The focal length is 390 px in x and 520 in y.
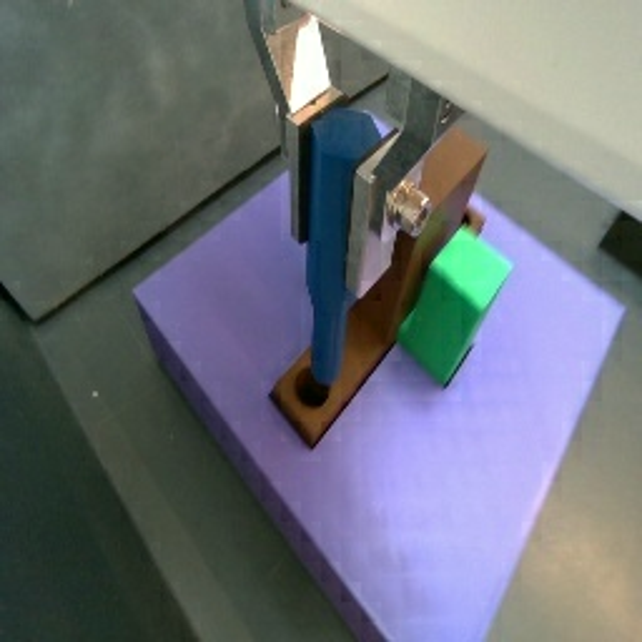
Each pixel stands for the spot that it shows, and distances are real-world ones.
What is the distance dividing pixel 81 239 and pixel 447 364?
27.1 centimetres

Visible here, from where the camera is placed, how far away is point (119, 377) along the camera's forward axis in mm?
273

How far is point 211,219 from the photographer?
0.35m

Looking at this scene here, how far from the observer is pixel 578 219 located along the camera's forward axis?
0.39 m

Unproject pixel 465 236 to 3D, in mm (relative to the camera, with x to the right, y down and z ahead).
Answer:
(78, -34, 202)

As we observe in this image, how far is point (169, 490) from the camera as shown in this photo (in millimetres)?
240

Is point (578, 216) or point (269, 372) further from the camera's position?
point (578, 216)

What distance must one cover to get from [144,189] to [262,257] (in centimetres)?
13.0

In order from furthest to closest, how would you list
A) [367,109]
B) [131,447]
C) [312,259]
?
[367,109] → [131,447] → [312,259]

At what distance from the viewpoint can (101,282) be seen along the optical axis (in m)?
0.31

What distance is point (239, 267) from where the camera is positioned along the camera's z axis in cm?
25.6

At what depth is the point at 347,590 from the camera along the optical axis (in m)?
0.18

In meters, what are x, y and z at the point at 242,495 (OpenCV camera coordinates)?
(-0.044, 0.079, 0.242)

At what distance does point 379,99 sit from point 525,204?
0.613 feet

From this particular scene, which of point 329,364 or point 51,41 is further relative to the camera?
point 51,41

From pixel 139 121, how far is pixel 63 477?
0.22 meters

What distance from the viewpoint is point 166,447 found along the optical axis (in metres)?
0.25

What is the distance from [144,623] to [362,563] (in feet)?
0.34

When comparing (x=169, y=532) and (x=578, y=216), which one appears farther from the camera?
(x=578, y=216)

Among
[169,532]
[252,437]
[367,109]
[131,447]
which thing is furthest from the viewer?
[367,109]

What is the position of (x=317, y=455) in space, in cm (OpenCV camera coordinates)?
(0.2, 5.1, 20.2)

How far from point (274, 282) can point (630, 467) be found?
0.26 m

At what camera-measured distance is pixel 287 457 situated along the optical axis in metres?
0.20
